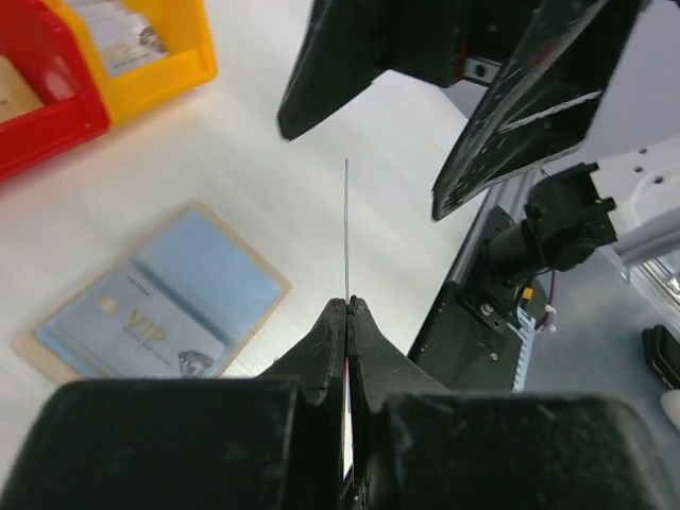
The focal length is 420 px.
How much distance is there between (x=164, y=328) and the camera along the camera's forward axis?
27.0 cm

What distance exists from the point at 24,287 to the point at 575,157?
2.458 feet

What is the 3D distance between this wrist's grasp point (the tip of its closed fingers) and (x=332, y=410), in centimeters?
9.9

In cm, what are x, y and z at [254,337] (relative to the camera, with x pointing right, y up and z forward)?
(-6.8, -6.1, 31.0)

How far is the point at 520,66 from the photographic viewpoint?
13.0cm

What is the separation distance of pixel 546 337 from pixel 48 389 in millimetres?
511

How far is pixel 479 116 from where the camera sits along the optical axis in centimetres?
13.4

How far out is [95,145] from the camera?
308mm

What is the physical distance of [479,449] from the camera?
0.03 metres

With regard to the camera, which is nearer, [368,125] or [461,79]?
[461,79]

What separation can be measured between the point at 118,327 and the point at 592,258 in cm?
70.4

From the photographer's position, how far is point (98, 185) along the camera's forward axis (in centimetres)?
29.6

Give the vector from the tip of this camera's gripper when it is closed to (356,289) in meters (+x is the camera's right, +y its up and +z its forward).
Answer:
(0.009, -0.012, 0.236)

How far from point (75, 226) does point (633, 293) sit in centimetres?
82.1

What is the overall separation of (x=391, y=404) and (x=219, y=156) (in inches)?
14.35

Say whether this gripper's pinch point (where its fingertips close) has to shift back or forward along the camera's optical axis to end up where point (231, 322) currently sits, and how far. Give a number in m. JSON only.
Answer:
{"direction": "forward", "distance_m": 0.150}

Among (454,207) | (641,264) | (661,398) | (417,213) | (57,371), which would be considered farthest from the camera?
(641,264)

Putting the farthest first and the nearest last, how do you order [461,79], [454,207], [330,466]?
[461,79], [454,207], [330,466]

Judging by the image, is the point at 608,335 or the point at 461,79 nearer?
the point at 461,79

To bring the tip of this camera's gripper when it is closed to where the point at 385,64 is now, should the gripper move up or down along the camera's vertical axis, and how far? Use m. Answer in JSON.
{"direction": "up", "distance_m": 0.118}

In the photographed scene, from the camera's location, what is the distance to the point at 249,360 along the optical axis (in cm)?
30.0

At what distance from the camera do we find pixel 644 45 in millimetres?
553

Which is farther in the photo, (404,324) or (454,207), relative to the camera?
(404,324)

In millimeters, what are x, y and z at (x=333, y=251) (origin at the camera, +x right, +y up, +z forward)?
(-12, 4, 390)

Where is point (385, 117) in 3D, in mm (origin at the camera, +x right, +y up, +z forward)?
(51, 180, 538)

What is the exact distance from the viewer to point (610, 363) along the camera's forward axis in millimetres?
571

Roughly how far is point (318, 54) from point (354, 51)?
2.5 centimetres
